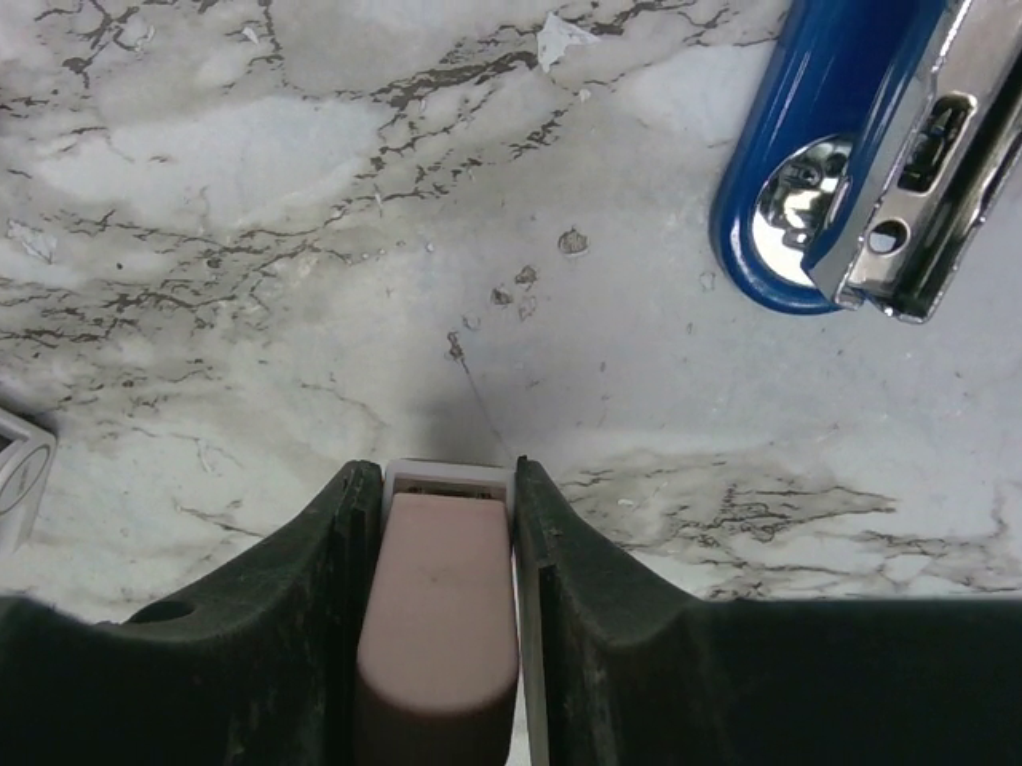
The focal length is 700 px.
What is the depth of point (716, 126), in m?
0.126
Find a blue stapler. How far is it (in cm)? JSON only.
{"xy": [899, 96], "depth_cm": 9.7}
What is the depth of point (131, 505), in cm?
19.6
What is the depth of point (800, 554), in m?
0.175
